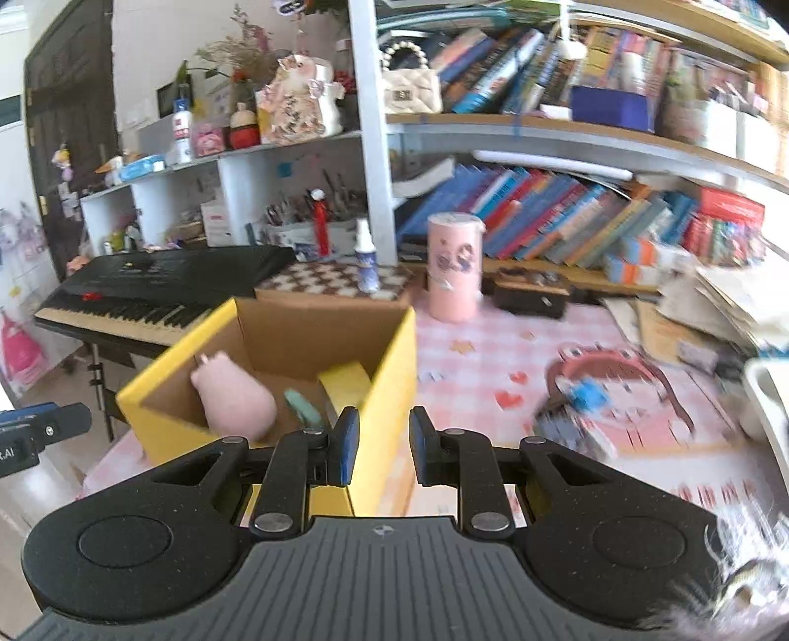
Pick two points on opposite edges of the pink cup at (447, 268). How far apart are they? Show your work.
Real size ≈ 8.1 cm
Opposite edges: (428, 268), (481, 268)
Size in the image = 481 − 428 = 53 px
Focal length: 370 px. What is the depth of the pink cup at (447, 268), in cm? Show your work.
Depth = focal length × real size ÷ size in the image = 370 × 8.1 ÷ 53 = 56.5 cm
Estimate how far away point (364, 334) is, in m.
0.414
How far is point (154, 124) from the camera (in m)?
0.946
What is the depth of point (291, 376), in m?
0.487
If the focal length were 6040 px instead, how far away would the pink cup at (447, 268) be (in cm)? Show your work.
Depth = focal length × real size ÷ size in the image = 6040 × 8.1 ÷ 53 = 923.1 cm
